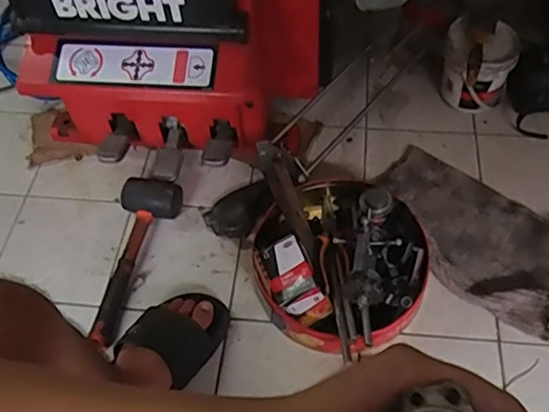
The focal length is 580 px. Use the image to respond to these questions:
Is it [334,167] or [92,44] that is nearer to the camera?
[92,44]

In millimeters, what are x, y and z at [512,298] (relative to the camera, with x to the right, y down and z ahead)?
(344, 133, 836)

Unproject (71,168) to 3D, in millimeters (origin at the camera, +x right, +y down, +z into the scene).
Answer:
(-367, -67, 1050)

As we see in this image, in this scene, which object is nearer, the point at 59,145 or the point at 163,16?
the point at 163,16

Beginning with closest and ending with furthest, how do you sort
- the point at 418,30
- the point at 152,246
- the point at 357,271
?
1. the point at 357,271
2. the point at 152,246
3. the point at 418,30

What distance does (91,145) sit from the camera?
1.06m

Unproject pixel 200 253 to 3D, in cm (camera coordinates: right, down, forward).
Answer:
(-12.1, 7.8, 94.0)

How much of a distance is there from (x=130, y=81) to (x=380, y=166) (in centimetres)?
45.2

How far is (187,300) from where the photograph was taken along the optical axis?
2.827 ft

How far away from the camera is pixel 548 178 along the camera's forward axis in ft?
3.26

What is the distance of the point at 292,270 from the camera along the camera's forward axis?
31.33 inches

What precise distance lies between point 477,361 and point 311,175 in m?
0.38

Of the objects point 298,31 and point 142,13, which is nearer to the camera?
point 142,13

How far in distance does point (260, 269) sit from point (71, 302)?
0.31 metres

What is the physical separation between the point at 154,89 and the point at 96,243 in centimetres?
28.1

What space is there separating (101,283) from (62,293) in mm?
61

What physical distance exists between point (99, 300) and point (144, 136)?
31.2 cm

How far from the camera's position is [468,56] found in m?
0.97

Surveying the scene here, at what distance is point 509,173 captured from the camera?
1.01 m

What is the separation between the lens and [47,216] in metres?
1.00

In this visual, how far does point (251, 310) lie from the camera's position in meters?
0.90

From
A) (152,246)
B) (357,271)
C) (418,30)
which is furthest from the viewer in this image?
(418,30)

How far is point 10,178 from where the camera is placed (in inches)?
40.99
